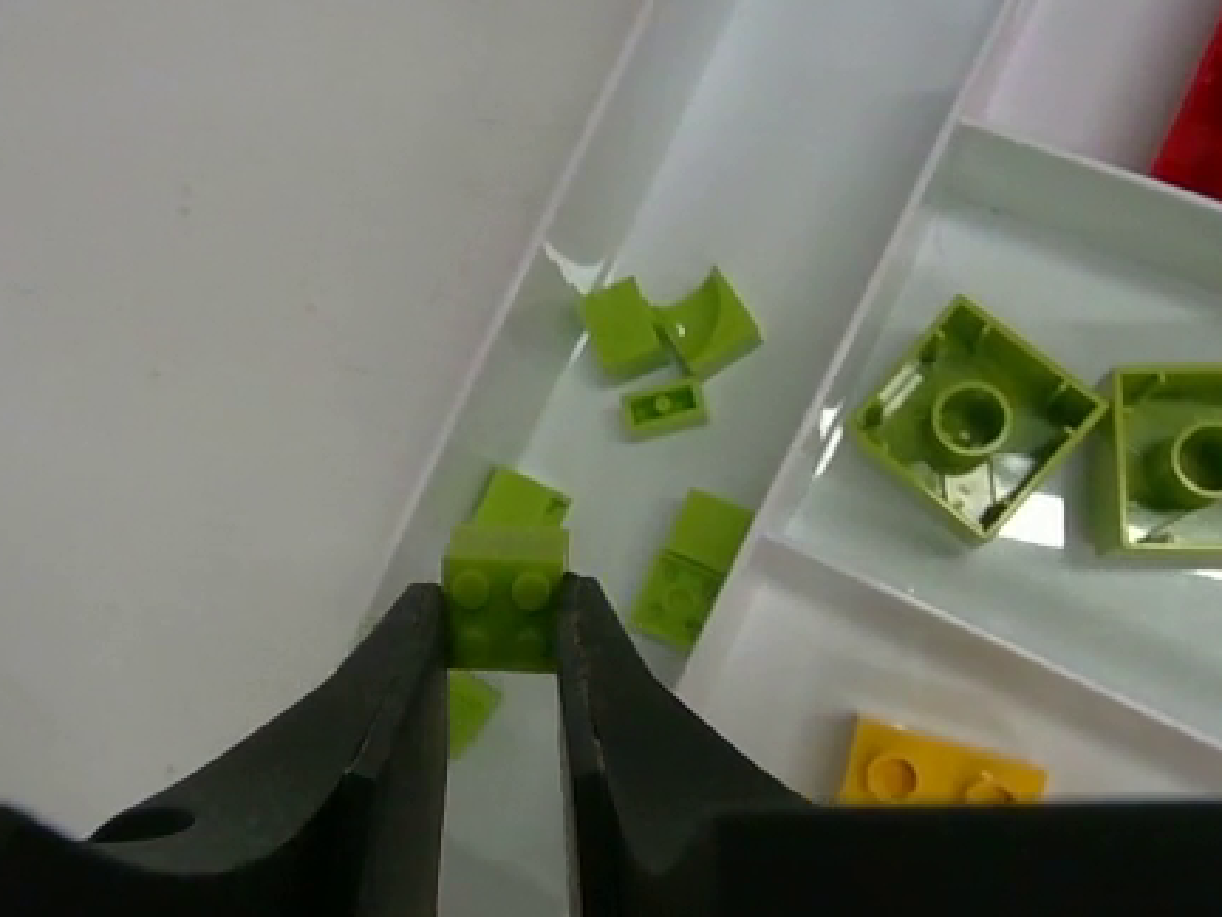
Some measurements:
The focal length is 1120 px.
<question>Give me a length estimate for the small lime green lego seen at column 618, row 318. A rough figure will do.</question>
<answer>Roughly 2 centimeters.</answer>
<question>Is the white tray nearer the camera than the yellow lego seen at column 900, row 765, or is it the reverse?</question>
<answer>The yellow lego.</answer>
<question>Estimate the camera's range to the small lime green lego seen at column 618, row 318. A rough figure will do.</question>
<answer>Roughly 22 centimeters.</answer>
